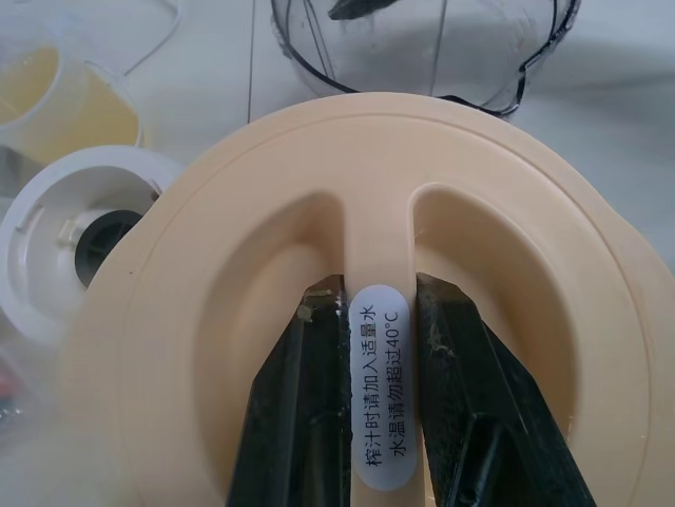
Depth estimate for the spot at pixel (468, 218), please. No need to be exact.
0.10 m
Say the depth of the spot at pixel (600, 342). No need to be exact.
0.09 m
Is the camera more than 0.05 m away from the spot at pixel (494, 255)? (yes/no)
yes
depth of the spot at pixel (113, 224)
No need to be exact.
0.22 m
Depth to the spot at pixel (420, 114), please. No need to be exact.
0.11 m
How far into the scene is the spot at pixel (613, 243), counting from the camera? No need to be exact.
0.10 m
What's the depth to the spot at pixel (476, 116)? No need to be exact.
0.11 m
